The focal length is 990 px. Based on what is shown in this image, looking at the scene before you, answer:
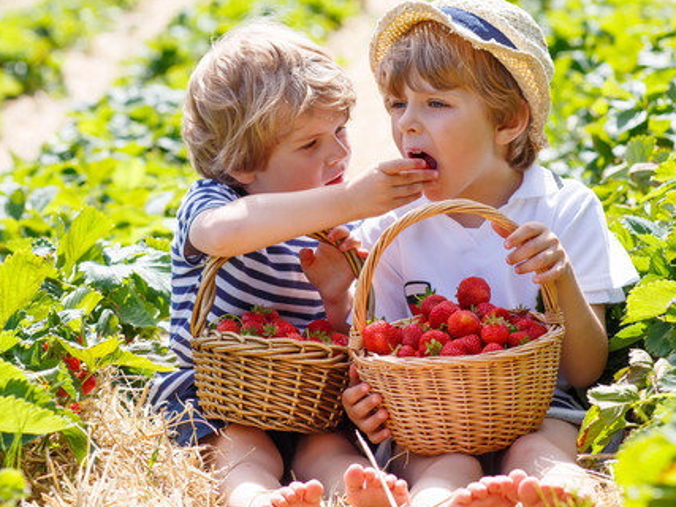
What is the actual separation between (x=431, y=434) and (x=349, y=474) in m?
0.27

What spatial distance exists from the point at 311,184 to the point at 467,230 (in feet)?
1.74

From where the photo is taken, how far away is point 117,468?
112 inches

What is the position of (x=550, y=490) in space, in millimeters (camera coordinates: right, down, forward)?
(497, 554, 2297)

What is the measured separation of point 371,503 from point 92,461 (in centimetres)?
79

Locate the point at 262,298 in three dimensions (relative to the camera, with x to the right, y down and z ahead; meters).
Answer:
(-0.25, 0.15, 3.29)

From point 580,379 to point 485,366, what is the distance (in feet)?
1.84

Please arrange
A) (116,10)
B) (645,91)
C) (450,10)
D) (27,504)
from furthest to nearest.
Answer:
(116,10) > (645,91) > (450,10) > (27,504)

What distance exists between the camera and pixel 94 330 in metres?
3.11

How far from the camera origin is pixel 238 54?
129 inches

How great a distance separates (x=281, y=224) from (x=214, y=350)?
41cm

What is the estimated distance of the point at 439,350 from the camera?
8.36ft

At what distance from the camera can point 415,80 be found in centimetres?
299

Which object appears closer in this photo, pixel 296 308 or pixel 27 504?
pixel 27 504

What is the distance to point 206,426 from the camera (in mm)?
3067

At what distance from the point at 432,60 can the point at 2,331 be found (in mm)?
1463

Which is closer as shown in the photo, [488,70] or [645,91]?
[488,70]

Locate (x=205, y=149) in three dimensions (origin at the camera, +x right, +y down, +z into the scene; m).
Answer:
(-0.45, -0.35, 3.35)

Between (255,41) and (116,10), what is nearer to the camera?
(255,41)

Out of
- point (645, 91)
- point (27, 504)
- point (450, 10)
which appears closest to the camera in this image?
point (27, 504)

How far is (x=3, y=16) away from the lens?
1446 cm

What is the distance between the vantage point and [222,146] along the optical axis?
10.8ft

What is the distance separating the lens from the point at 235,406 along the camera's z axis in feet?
9.47
